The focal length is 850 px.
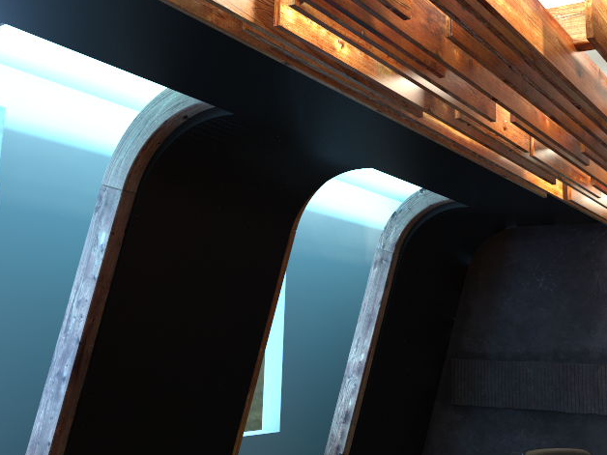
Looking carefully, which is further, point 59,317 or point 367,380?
point 367,380

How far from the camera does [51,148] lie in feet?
19.1

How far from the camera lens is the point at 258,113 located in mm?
4469

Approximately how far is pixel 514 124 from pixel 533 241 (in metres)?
4.64

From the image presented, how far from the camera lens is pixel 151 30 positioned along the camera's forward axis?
10.8 feet

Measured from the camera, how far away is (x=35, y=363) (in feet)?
18.6

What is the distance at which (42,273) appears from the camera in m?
5.72

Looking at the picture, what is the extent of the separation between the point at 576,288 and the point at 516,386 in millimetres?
1123

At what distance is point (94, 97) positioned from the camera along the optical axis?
615 cm

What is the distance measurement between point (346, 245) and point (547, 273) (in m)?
2.10

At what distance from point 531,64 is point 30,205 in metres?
3.67

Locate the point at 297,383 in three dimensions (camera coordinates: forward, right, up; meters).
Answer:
(8.24, -0.06, -1.47)

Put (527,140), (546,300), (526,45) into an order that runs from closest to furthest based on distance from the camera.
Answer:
(526,45) → (527,140) → (546,300)

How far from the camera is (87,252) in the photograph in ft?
15.7

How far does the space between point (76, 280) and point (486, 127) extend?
7.88ft

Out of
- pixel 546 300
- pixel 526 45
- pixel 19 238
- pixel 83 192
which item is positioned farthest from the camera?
pixel 546 300

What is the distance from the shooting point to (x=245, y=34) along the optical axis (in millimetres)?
3024

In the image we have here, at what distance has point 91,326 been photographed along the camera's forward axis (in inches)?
188

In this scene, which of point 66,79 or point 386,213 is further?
point 386,213

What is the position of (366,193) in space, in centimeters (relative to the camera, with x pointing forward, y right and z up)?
(958, 72, 39)

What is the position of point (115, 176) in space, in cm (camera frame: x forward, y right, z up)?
(476, -105, 29)

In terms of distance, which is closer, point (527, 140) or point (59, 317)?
point (527, 140)

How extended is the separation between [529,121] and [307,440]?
5.16m
